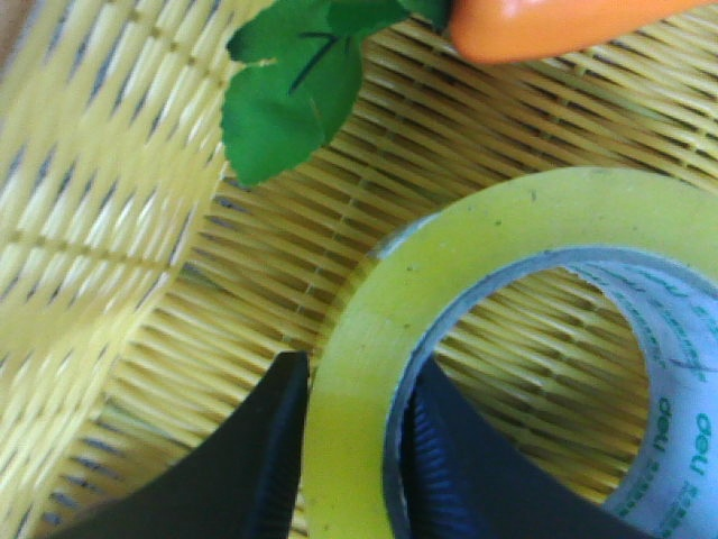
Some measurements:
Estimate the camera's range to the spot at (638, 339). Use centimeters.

14.9 cm

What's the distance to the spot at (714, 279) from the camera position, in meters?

0.095 m

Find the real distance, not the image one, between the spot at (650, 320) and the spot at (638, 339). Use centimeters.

1.8 cm

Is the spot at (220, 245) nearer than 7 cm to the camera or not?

no

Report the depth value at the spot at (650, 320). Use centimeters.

13.4 cm

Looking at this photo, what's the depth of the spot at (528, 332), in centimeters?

15.7 cm

